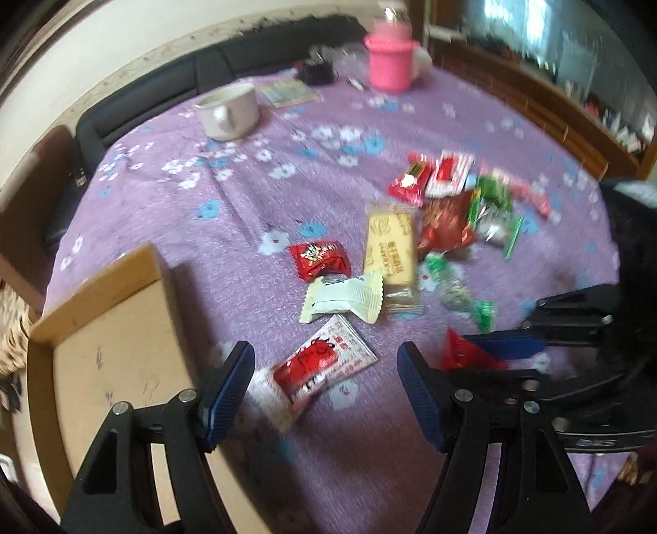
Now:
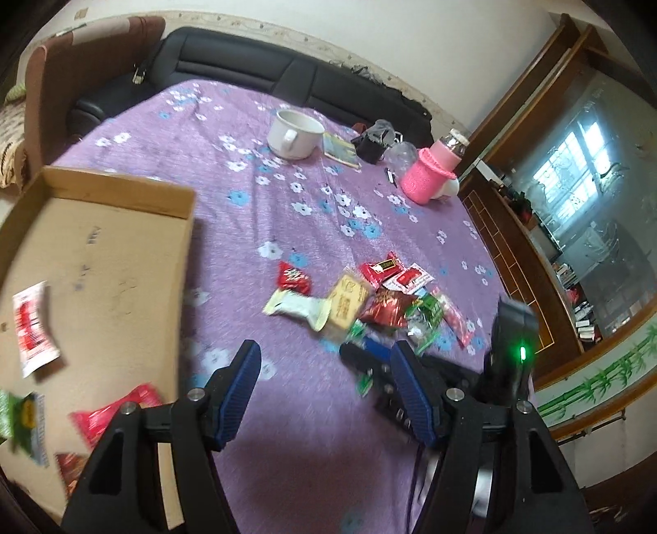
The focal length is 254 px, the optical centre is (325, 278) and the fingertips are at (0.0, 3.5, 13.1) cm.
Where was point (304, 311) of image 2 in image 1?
[344, 304]
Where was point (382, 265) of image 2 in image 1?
[411, 173]
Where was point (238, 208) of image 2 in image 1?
[214, 221]
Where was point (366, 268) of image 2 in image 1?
[394, 190]
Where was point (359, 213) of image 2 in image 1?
[349, 135]
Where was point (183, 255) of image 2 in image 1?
[174, 318]
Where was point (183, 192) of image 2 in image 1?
[141, 255]
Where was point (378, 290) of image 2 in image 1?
[423, 205]
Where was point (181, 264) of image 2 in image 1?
[178, 330]
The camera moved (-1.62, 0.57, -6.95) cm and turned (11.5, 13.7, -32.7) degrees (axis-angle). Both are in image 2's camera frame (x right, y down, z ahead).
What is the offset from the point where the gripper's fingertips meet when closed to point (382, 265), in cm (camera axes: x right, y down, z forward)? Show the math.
In image 1: (411, 173)
Lens distortion: too large to triangulate
Depth by eye ≈ 30.3 cm
Right of the camera ≈ 7.0 cm
Down from the camera ≈ -1.6 cm
Offset = (right, down, depth) − fingertips = (7.0, -1.6, 30.3) − (0.0, 3.5, 13.1) = (7.0, -5.1, 17.2) cm
Is that point where the fingertips would close? no
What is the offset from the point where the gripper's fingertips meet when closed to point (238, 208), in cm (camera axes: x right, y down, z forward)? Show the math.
In image 1: (214, 221)
Lens distortion: small
Without the rotation = (214, 221) rotated by (-11.5, -13.7, 32.7) degrees = (184, 195)
Disparity in x = 184 − 238 = -54 px
Pixels from centre = 184 − 325 = -141 px
Depth = (focal length × move right − pixels from centre × move ahead) / disparity = (254 × (-1.62) − (-141) × (-6.95)) / (-54) = (-411.48 − 979.95) / (-54) = -1391.43 / (-54) = 25.8 cm
Right of the camera ≈ -9.5 cm
Down from the camera ≈ -7.6 cm
Offset = (right, down, depth) − fingertips = (-9.5, -7.6, 25.8) − (0.0, 3.5, 13.1) = (-9.5, -11.1, 12.7) cm
Is that point where the fingertips would close? no
